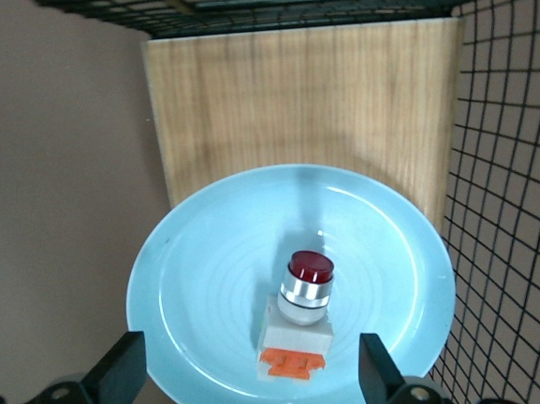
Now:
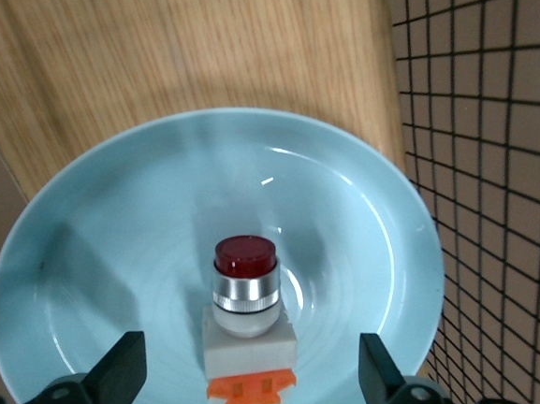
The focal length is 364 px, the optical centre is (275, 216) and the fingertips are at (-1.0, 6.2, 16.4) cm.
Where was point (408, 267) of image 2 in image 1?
[426, 303]
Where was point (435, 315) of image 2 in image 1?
[440, 344]
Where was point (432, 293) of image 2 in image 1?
[441, 326]
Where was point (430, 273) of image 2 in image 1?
[443, 311]
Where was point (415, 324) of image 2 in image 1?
[422, 348]
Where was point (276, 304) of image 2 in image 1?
[324, 306]
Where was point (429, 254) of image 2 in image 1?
[445, 297]
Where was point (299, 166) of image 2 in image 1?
[364, 212]
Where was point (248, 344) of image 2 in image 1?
[298, 329]
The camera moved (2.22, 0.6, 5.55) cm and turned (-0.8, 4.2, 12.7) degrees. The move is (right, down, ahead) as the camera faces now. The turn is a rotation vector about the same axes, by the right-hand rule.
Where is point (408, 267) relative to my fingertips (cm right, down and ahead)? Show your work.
In image 1: (426, 303)
Lens distortion: small
With the camera's turn undone = (426, 303) rotated by (0.8, -4.2, -12.7) degrees = (410, 264)
Disparity in y = 264 - 267 = -3 px, too small to triangulate
Depth: about 16.8 cm
Right of the camera = (x - centre x) * depth / focal length = (408 - 275) * 16.8 / 364 = 6.1 cm
Down from the camera = (y - centre y) * depth / focal length = (267 - 216) * 16.8 / 364 = 2.4 cm
From the fingertips = (right, down, depth) - fingertips = (6.1, 2.4, 16.8) - (-1.0, 6.2, 16.4) = (7.1, -3.8, 0.4) cm
Between the fingers? no
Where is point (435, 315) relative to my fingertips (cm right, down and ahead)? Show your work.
In image 1: (440, 344)
Lens distortion: small, but the shift is too small to rely on once the turn is undone
Depth: about 16.8 cm
Right of the camera = (x - centre x) * depth / focal length = (435 - 275) * 16.8 / 364 = 7.4 cm
Down from the camera = (y - centre y) * depth / focal length = (315 - 216) * 16.8 / 364 = 4.6 cm
From the fingertips = (right, down, depth) - fingertips = (7.4, 4.6, 16.8) - (-1.0, 6.2, 16.4) = (8.4, -1.6, 0.4) cm
Between the fingers? no
